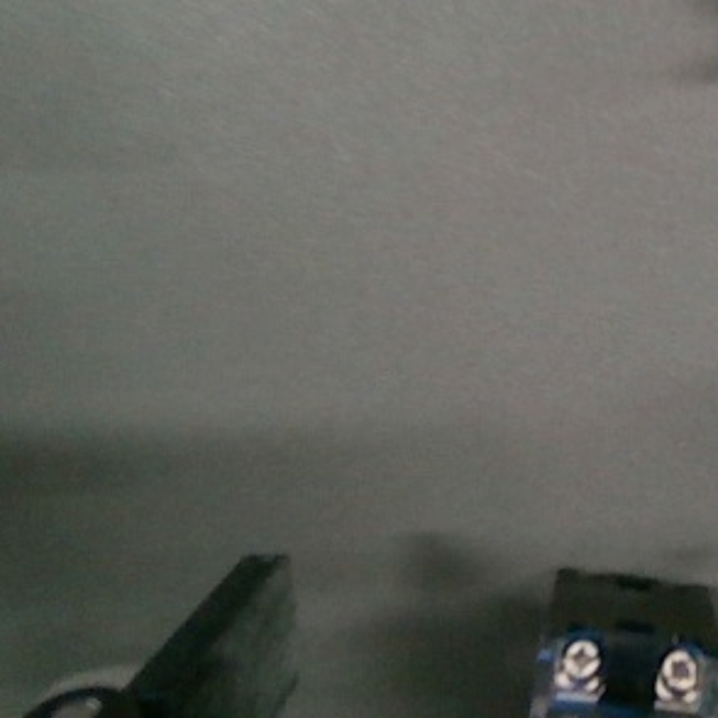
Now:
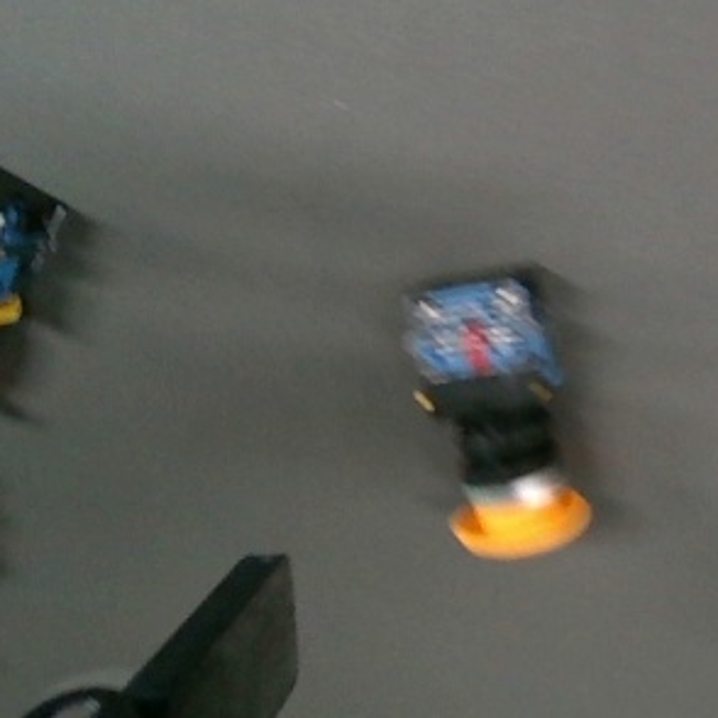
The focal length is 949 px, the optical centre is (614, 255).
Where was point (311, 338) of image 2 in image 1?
out of view
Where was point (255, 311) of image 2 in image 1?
out of view
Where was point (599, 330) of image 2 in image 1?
out of view
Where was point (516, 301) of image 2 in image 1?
out of view
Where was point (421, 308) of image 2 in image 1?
out of view
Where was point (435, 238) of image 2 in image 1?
out of view
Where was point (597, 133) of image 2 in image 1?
out of view
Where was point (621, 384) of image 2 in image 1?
out of view
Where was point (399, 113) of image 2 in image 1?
out of view
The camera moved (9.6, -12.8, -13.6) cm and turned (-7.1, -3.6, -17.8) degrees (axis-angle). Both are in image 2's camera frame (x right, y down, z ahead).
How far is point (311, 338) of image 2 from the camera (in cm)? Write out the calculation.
Same point in image 1: out of view, so can't triangulate
Depth by eye ≈ 29.7 cm
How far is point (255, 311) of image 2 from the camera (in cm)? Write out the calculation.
Same point in image 1: out of view, so can't triangulate
Depth by eye ≈ 29.7 cm
